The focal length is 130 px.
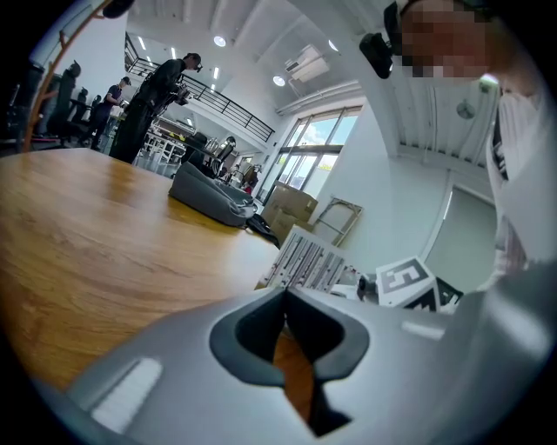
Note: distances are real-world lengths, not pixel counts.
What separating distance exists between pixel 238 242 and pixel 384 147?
9.926ft

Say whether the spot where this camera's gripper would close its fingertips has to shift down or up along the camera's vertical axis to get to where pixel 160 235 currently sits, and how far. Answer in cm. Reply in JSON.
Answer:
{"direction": "up", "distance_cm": 2.8}

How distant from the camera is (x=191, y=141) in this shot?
119.2 centimetres

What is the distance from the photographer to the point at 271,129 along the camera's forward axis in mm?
5276

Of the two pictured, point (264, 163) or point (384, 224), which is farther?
point (264, 163)

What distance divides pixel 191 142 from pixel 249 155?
5020 mm

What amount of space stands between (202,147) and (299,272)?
5.674ft

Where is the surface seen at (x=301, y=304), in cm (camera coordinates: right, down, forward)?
(1.4, 5.7, 8.3)

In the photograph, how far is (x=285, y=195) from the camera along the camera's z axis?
2452mm

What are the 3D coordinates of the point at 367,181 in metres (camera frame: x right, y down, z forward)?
(1.577, -0.763, 2.090)

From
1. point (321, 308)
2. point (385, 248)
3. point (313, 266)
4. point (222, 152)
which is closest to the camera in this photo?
point (321, 308)

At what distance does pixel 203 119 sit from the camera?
3.882m

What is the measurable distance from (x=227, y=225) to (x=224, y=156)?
2.204 meters

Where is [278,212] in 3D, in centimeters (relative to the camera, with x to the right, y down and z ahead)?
(-5.7, -19.8, 247.8)

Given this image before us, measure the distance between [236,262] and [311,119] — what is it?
5.774 metres

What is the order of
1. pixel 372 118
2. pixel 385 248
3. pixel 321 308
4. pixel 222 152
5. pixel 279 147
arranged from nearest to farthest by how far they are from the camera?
pixel 321 308 → pixel 385 248 → pixel 222 152 → pixel 372 118 → pixel 279 147

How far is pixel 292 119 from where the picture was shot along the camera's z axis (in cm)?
460.7

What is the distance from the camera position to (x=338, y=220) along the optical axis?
2.290 metres

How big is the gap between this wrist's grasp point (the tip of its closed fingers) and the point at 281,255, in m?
0.093

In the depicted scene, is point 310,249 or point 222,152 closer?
point 310,249

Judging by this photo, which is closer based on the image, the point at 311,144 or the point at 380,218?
the point at 380,218

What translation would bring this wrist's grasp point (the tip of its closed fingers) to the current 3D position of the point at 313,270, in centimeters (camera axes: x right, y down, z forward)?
(4.1, 1.9, 7.9)

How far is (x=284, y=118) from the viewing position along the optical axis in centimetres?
510.9

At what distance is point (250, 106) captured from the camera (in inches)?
169.16

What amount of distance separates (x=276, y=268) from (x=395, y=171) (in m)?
2.656

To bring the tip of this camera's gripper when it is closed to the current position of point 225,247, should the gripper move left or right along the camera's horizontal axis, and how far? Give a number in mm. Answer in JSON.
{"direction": "left", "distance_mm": 140}

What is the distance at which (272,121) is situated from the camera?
508.5cm
